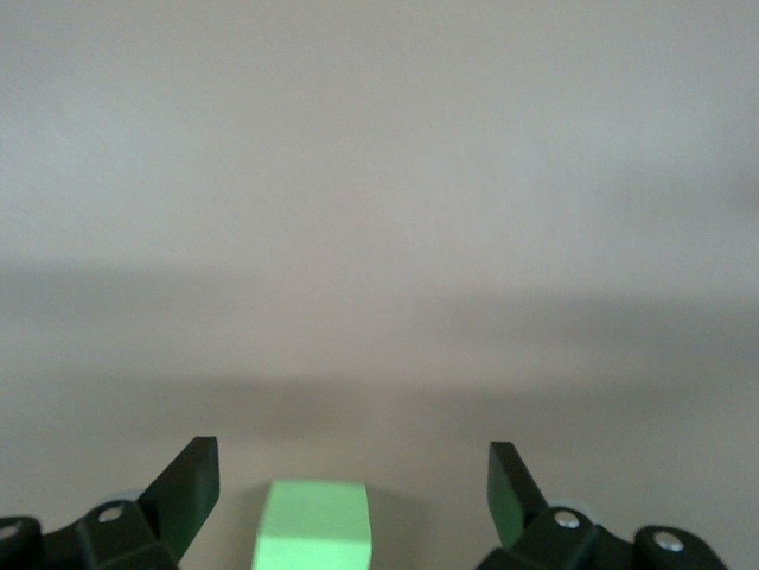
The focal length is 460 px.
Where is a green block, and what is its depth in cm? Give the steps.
Position in the image: (314, 521)
Edge pixels: (260, 524), (369, 524)
Size in the image = 369 - 260 = 109 px
Real size: about 6.0 cm
Distance from the camera = focal length * real size / size in the image = 460 * 6.0 / 109 = 25.3 cm
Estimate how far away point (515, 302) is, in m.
0.29
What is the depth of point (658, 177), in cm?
29.4
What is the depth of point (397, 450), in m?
0.30
